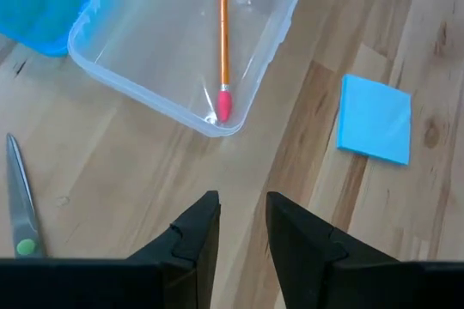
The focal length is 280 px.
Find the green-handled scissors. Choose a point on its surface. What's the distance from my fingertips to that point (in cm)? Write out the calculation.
Where the fingertips would meet: at (247, 205), depth ≈ 11.0 cm
Green-handled scissors: at (21, 202), depth ≈ 18.9 cm
Forward = object depth − fingertip depth = 18.9 − 11.0 = 7.9 cm
Right of the fingertips ≈ -14.8 cm
Down from the fingertips ≈ 1.2 cm
Total distance = √(forward² + right² + down²) = √(7.9² + (-14.8)² + 1.2²) = 16.8 cm
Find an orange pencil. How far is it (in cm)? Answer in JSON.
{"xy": [223, 47], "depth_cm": 23.9}
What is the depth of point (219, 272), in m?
0.212
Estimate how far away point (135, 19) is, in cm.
23.0
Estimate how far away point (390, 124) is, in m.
0.270
